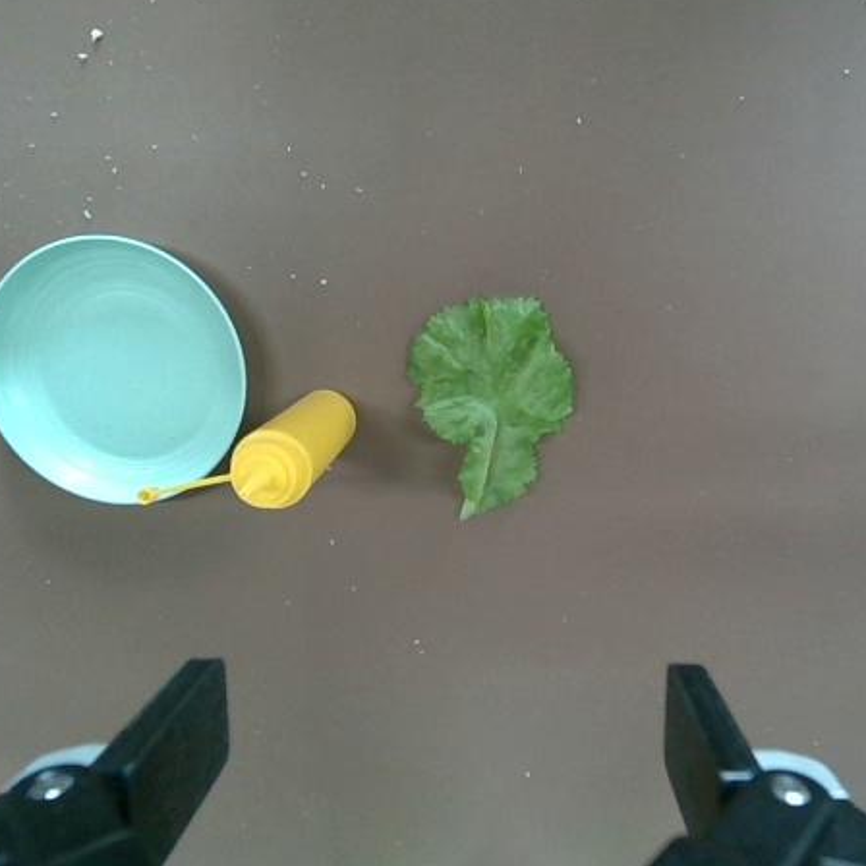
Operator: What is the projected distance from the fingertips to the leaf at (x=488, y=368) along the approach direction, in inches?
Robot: Roughly 15.4 in.
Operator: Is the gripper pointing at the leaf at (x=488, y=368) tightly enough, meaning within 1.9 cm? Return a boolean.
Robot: False
